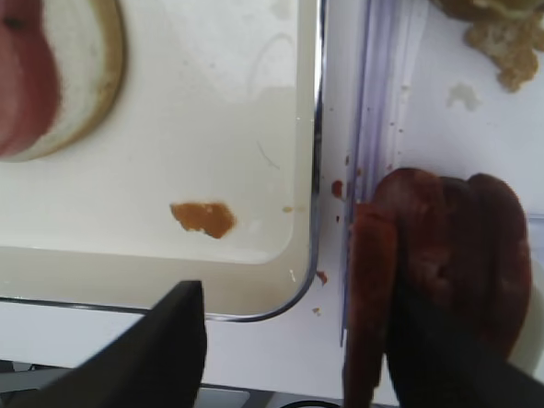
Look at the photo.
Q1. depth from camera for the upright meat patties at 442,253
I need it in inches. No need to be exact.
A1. approx. 5 inches

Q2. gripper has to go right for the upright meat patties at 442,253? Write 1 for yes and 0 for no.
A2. 1

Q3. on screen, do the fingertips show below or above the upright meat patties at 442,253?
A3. below

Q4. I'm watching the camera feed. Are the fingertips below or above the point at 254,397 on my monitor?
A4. above

